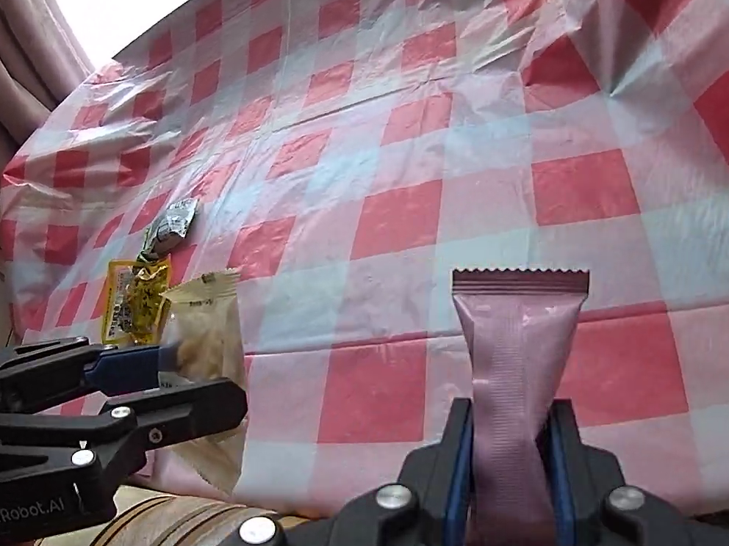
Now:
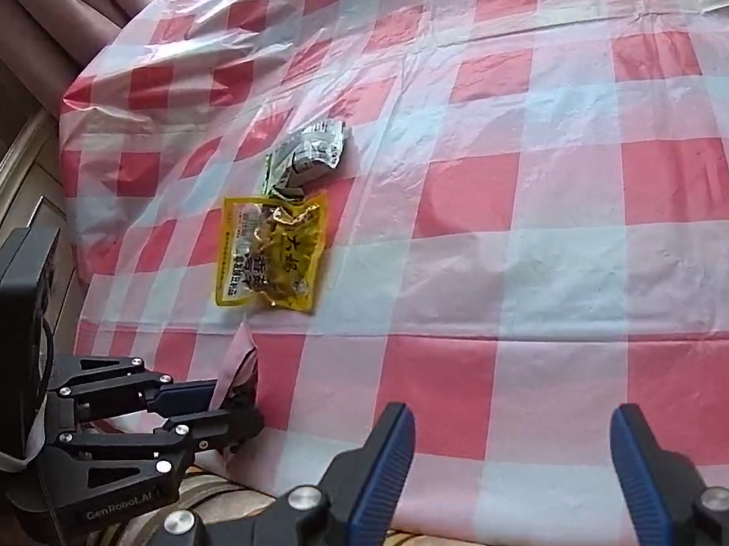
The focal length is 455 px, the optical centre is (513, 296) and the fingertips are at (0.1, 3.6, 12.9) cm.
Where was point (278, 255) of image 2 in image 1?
[138, 304]
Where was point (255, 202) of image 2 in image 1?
[128, 265]
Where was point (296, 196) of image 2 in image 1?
[153, 259]
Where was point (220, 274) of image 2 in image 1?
[105, 321]
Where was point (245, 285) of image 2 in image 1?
[120, 328]
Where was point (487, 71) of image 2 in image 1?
[297, 150]
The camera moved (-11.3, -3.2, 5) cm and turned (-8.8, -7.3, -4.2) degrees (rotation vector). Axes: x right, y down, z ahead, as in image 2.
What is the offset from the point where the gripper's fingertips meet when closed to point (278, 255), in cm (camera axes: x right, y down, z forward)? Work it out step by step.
Match in image 1: (138, 304)
Lens distortion: too large to triangulate
Estimated depth ≈ 24.1 cm
Right of the camera ≈ -13.9 cm
Down from the camera ≈ -2.4 cm
From the fingertips = (right, down, depth) − fingertips = (-13.9, -2.4, 24.1) − (0.1, 3.6, 12.9) = (-14.0, -6.0, 11.2) cm
Is that point where the fingertips would close? no
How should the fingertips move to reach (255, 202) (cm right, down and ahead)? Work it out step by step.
Match in image 1: (128, 265)
Lens distortion: too large to triangulate
Estimated depth ≈ 25.4 cm
Right of the camera ≈ -16.6 cm
Down from the camera ≈ -6.1 cm
From the fingertips = (right, down, depth) − fingertips = (-16.6, -6.1, 25.4) − (0.1, 3.6, 12.9) = (-16.7, -9.7, 12.5) cm
Is that point where the fingertips would close? no
